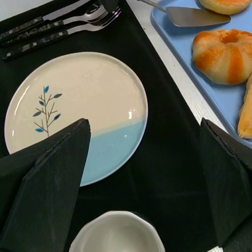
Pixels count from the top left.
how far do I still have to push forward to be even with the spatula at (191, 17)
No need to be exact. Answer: 31 centimetres.
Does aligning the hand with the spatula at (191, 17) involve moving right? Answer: Yes.
